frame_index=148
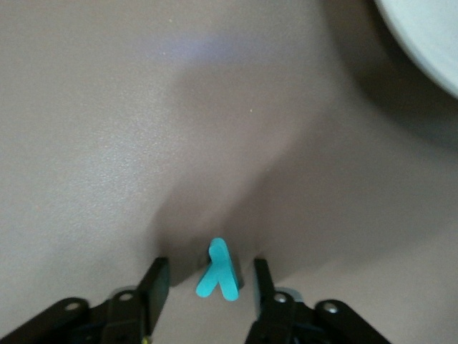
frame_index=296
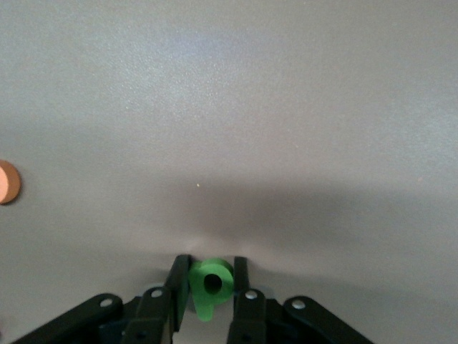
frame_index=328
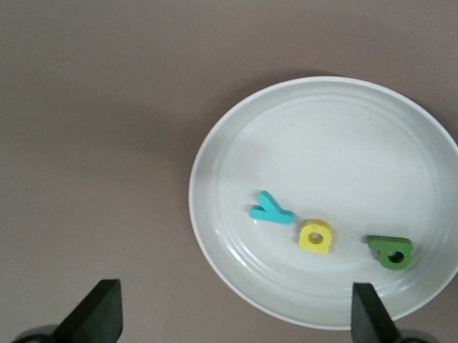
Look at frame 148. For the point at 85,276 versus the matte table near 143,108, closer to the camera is the matte table near 143,108.
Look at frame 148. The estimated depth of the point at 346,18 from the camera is 12.6 centimeters.
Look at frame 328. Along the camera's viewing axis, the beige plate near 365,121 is 25.6 centimeters out.
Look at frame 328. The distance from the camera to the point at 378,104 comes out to 24.4 centimeters.
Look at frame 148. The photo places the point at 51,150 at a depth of 14.3 centimeters.
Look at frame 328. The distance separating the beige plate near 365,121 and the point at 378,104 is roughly 1.7 centimeters.
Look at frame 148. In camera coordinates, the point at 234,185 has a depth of 14.5 centimeters.
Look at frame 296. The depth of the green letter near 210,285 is 15.1 centimeters.
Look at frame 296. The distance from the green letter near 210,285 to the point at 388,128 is 12.8 centimeters.
